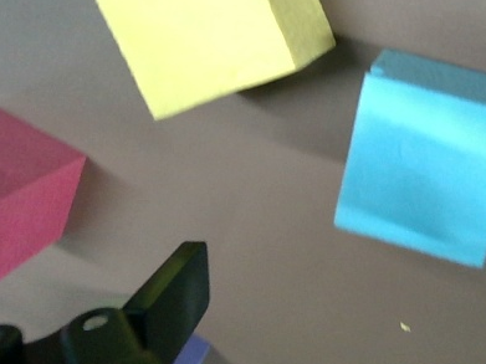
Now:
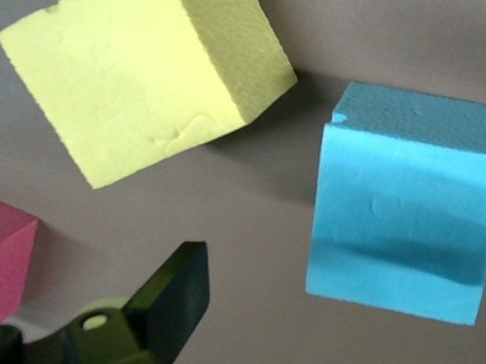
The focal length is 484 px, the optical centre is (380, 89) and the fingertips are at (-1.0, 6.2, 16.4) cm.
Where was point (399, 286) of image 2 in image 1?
[418, 225]
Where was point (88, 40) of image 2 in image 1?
out of view
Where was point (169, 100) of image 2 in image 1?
[231, 42]
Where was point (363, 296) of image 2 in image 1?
[385, 232]
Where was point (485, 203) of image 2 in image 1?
out of view
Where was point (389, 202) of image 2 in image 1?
[416, 148]
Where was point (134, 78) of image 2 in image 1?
[203, 21]
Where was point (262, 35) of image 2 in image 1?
out of view
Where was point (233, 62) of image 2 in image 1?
[287, 16]
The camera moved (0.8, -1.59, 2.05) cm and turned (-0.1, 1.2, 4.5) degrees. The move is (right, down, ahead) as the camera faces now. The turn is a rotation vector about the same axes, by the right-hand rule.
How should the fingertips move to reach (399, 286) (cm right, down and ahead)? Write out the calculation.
Match in image 1: (418, 225)
Lens distortion: small
Without the rotation = (418, 225) rotated by (0.1, -1.2, -4.5) degrees = (418, 221)
Disparity in y = 221 − 286 = -65 px
Pixels from centre = 221 − 89 = 132 px
Depth = (focal length × move down − pixels from centre × move ahead) ÷ disparity = (484 × (-1.59) − 132 × 2.05) ÷ (-65) = (-769.56 − 270.6) ÷ (-65) = -1040.16 ÷ (-65) = 16.0 cm
Right of the camera = (x − centre x) × depth ÷ focal length = (399 − 380) × 16.0 ÷ 484 = 0.6 cm
Down from the camera = (y − centre y) × depth ÷ focal length = (286 − 89) × 16.0 ÷ 484 = 6.5 cm
Offset = (right, down, depth) − fingertips = (0.6, 6.5, 16.0) − (-1.0, 6.2, 16.4) = (1.6, 0.3, -0.4) cm
Between the fingers? yes
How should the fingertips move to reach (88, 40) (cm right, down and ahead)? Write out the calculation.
Match in image 1: out of view, so can't triangulate
Depth by eye ≈ 14.8 cm
Right of the camera = (x − centre x) × depth ÷ focal length = (88 − 380) × 14.8 ÷ 484 = -8.9 cm
Down from the camera = (y − centre y) × depth ÷ focal length = (40 − 89) × 14.8 ÷ 484 = -1.5 cm
Offset = (right, down, depth) − fingertips = (-8.9, -1.5, 14.8) − (-1.0, 6.2, 16.4) = (-7.9, -7.7, -1.6) cm
Between the fingers? no
